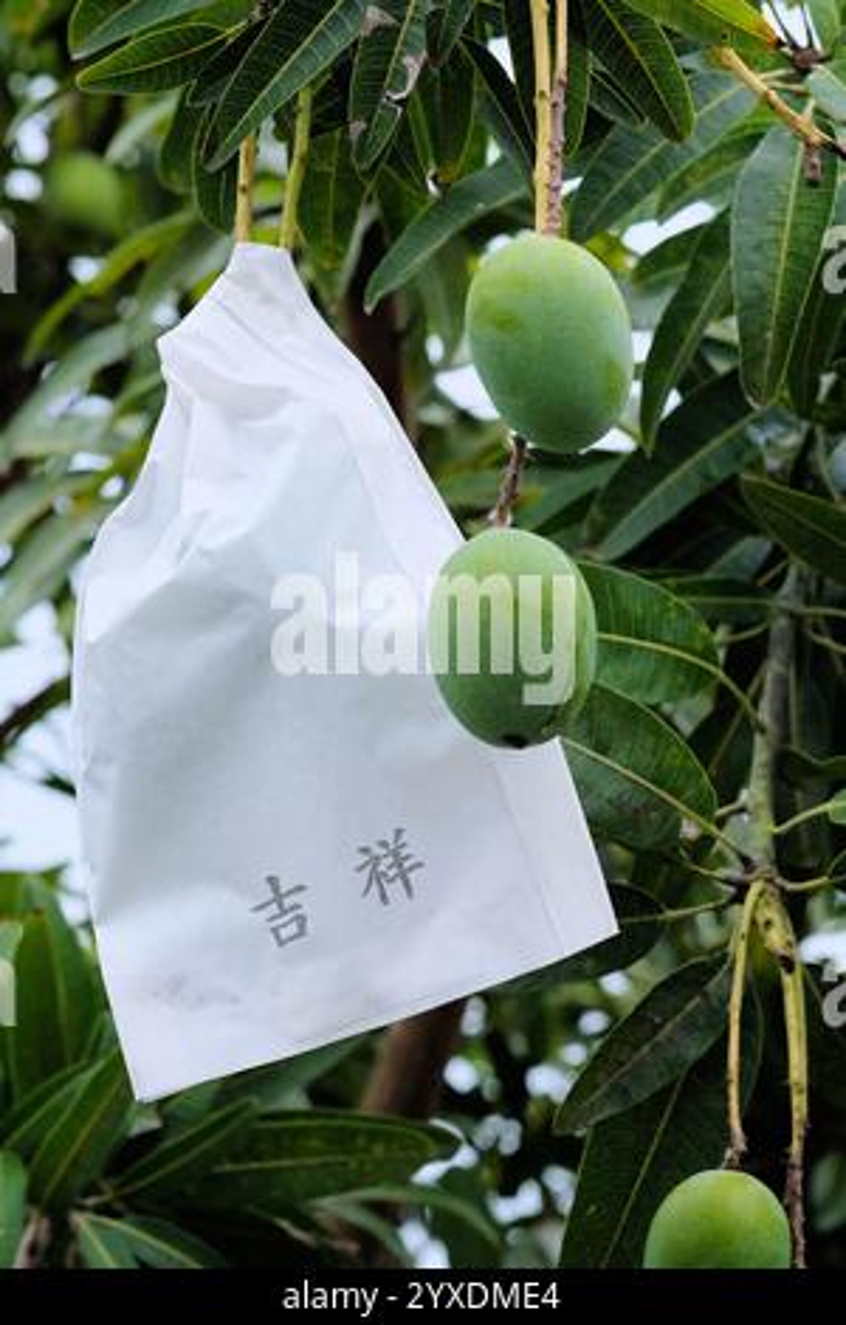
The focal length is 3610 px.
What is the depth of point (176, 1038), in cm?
153.2
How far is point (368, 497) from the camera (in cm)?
157.3
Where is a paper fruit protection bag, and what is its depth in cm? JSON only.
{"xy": [294, 768], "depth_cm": 153.9}
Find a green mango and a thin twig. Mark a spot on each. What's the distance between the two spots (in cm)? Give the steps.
Green mango: at (551, 342), depth ≈ 142.8 cm
Thin twig: at (737, 1027), depth ≈ 164.0 cm
Offset across the image ≈ 30.6 cm
Depth offset = 164.0 - 142.8 = 21.2 cm
Straight-line distance = sqrt(offset across the image^2 + depth offset^2) = sqrt(30.6^2 + 21.2^2) = 37.2 cm
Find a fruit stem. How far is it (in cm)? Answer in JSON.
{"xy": [796, 1095], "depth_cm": 159.3}
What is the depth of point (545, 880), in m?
1.510
